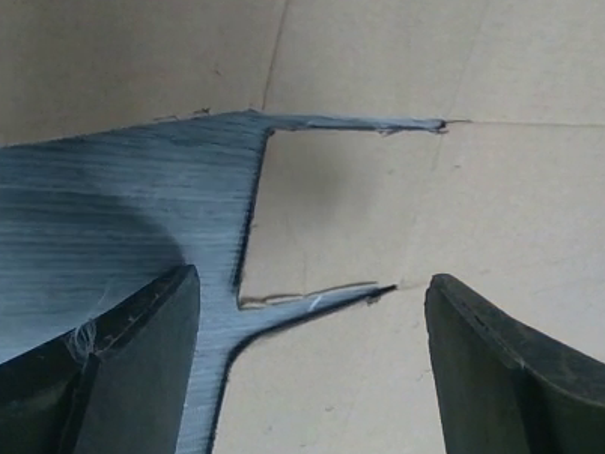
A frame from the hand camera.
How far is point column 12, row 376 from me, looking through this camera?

About 0.082 m from the camera.

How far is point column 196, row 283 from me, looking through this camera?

About 0.150 m from the camera.

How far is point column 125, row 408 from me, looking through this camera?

About 0.096 m from the camera.

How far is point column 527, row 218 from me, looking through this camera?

About 0.220 m from the camera.

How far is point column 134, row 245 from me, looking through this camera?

About 0.140 m from the camera.

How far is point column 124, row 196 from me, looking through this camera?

About 0.131 m from the camera.

